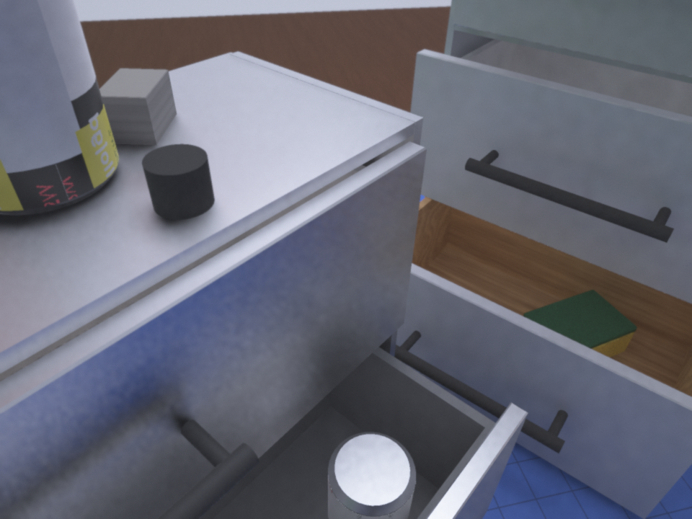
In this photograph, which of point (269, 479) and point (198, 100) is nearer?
point (198, 100)

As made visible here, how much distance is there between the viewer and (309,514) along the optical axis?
422 millimetres

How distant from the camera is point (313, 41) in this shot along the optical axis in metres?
3.858

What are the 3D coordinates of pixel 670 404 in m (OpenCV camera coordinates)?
(0.222, 0.099, 0.357)

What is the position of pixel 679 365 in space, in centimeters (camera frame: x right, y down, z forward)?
(35.1, 11.1, 55.0)

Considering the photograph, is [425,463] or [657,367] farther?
[657,367]

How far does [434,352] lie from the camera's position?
48.5cm

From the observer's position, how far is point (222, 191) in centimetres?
23.3

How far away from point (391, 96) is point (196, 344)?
10.076 ft

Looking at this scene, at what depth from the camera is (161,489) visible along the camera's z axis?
0.776 ft

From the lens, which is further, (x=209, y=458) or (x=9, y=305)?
(x=209, y=458)

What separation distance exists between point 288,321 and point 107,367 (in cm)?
9.4

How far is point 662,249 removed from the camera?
405mm

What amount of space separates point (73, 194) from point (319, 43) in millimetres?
3928

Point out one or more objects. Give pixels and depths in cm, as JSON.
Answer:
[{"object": "block", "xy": [138, 105], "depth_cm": 25.0}]

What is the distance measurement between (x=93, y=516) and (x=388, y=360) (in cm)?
23.6

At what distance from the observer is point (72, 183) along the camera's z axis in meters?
0.214

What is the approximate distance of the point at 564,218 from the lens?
0.442 metres
